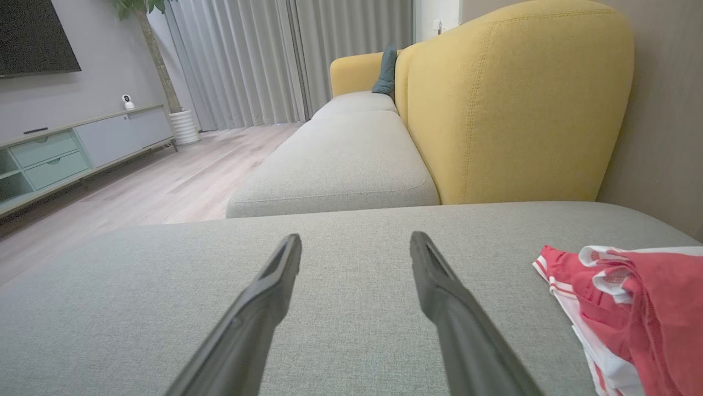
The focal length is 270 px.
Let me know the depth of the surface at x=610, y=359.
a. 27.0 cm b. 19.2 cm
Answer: b
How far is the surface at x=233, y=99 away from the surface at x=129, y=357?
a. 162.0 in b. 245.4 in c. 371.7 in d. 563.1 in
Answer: a
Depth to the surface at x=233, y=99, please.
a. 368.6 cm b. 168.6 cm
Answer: a
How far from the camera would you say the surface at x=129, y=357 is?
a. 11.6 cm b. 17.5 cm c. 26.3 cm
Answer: c
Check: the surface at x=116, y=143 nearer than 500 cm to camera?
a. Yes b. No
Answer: a
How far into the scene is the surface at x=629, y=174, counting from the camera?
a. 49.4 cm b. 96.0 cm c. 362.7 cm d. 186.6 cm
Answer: a
